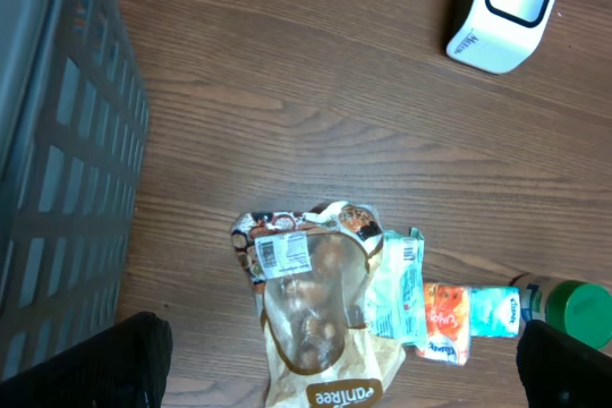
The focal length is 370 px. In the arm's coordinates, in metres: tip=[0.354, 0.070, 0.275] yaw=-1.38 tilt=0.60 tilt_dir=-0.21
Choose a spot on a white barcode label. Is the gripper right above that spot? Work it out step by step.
White barcode label: at (283, 254)
Going straight down, the gripper lands at: (268, 265)
Gap right in the picture ≈ 0.012 m
Gap up in the picture ≈ 0.011 m
Picture right, in the arm's axes = (cos(yaw), sin(yaw)) = (cos(-1.38), sin(-1.38)) = (0.190, -0.982)
Picture up, in the arm's axes = (-sin(yaw), cos(yaw)) = (0.982, 0.190)
Move = gap right × picture right + gap up × picture up = 0.012 × (0.190, -0.982) + 0.011 × (0.982, 0.190) = (0.013, -0.010) m
New position = tip + move = (0.354, 0.070) + (0.013, -0.010) = (0.367, 0.060) m
Distance to move = √(0.013² + (-0.010)²) = 0.016 m
Lined up (within 0.02 m)? 0.016 < 0.02, so yes
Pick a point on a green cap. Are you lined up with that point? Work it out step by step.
Green cap: at (580, 305)
Going straight down, the gripper lands at: (268, 265)
Gap right in the picture ≈ 0.298 m
Gap up in the picture ≈ -0.038 m
Picture right, in the arm's axes = (cos(yaw), sin(yaw)) = (cos(-1.38), sin(-1.38)) = (0.190, -0.982)
Picture up, in the arm's axes = (-sin(yaw), cos(yaw)) = (0.982, 0.190)
Move = gap right × picture right + gap up × picture up = 0.298 × (0.190, -0.982) + (-0.038) × (0.982, 0.190) = (0.019, -0.300) m
New position = tip + move = (0.354, 0.070) + (0.019, -0.300) = (0.373, -0.230) m
Distance to move = √(0.019² + (-0.300)²) = 0.301 m
Lined up (within 0.02 m)? 0.301 ≥ 0.02, so no
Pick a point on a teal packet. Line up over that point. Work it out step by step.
Teal packet: at (393, 295)
Going straight down, the gripper lands at: (268, 265)
Gap right in the picture ≈ 0.127 m
Gap up in the picture ≈ -0.032 m
Picture right, in the arm's axes = (cos(yaw), sin(yaw)) = (cos(-1.38), sin(-1.38)) = (0.190, -0.982)
Picture up, in the arm's axes = (-sin(yaw), cos(yaw)) = (0.982, 0.190)
Move = gap right × picture right + gap up × picture up = 0.127 × (0.190, -0.982) + (-0.032) × (0.982, 0.190) = (-0.007, -0.131) m
New position = tip + move = (0.354, 0.070) + (-0.007, -0.131) = (0.347, -0.061) m
Distance to move = √((-0.007)² + (-0.131)²) = 0.131 m
Lined up to begin with (within 0.02 m)? 0.131 ≥ 0.02, so no
